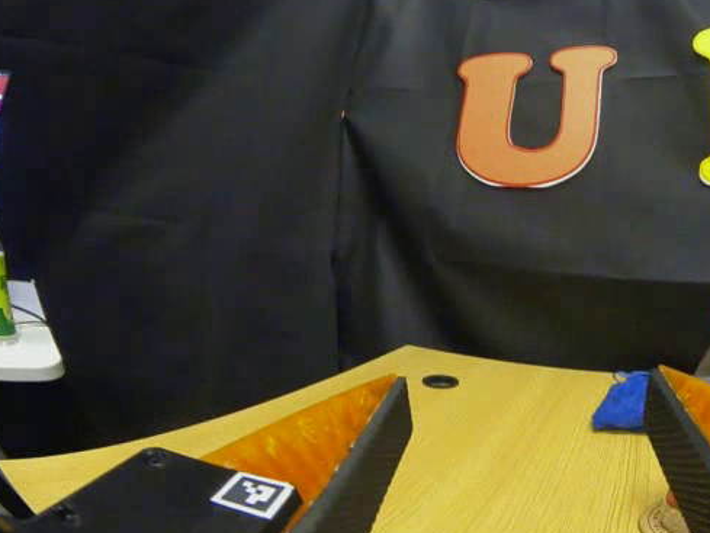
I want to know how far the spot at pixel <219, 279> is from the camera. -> 78.8 cm
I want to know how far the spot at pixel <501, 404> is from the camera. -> 53.0 cm
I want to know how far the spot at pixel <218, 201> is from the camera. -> 77.8 cm
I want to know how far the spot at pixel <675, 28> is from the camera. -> 49.3 cm
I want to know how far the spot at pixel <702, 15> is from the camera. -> 45.8 cm
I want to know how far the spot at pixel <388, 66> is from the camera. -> 88.0 cm
